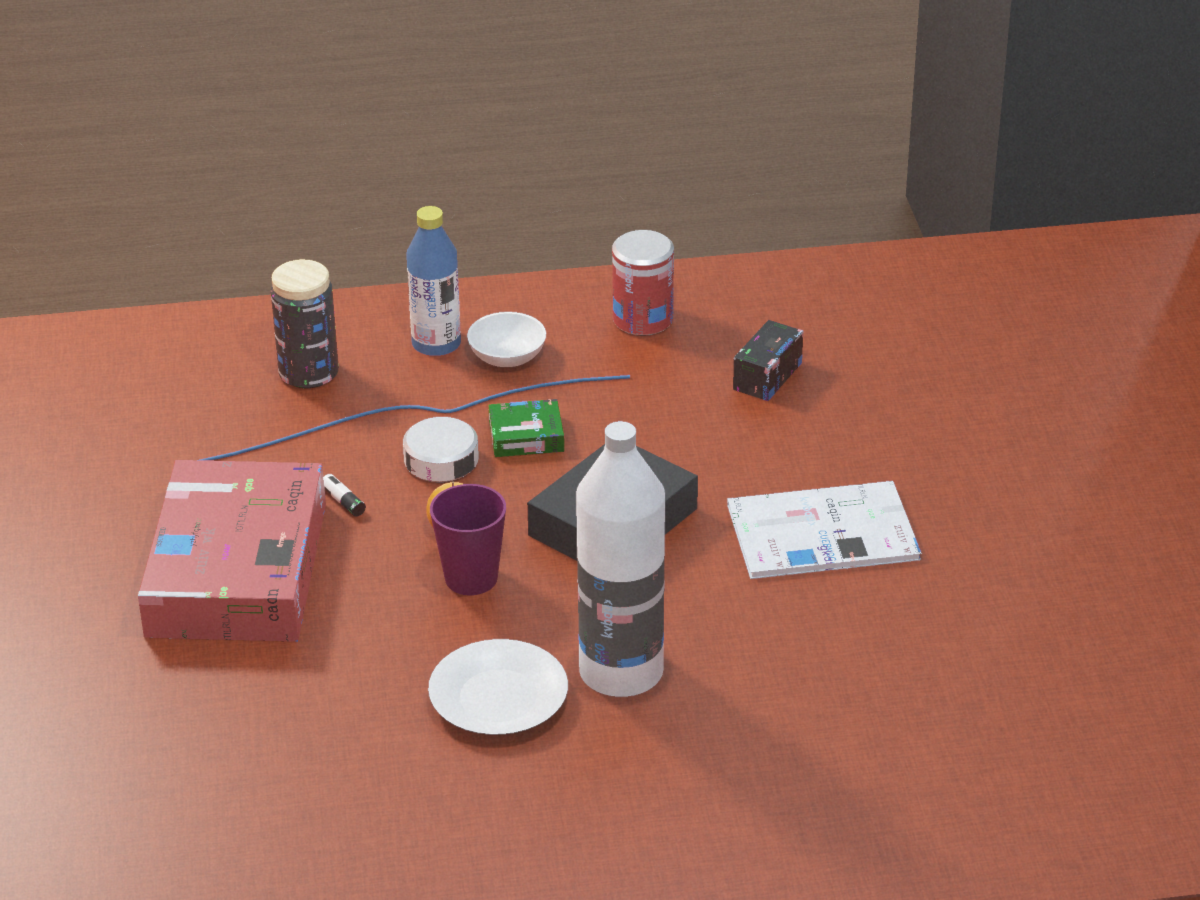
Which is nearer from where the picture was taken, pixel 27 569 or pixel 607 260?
pixel 27 569

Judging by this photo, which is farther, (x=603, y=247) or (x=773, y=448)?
(x=603, y=247)

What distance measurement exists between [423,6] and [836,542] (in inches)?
103.27

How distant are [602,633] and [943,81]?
1.939 m

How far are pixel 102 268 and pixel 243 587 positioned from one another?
1893 mm

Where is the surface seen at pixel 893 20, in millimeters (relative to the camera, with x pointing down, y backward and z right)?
(-828, -5340, 566)

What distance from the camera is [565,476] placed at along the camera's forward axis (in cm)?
306.8

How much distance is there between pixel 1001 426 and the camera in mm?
3215

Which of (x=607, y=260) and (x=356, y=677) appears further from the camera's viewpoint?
(x=607, y=260)

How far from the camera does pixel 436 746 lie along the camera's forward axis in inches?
110.23

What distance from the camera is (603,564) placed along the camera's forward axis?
2.752 metres

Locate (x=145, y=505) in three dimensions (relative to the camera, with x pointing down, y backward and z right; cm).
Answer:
(6.2, -311.1, -51.0)

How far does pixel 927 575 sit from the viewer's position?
3005 millimetres

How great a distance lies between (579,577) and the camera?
2.797 metres

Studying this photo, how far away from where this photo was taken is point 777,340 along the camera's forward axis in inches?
128.75

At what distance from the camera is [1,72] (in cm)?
520.8

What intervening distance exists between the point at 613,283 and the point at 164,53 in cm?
216.4
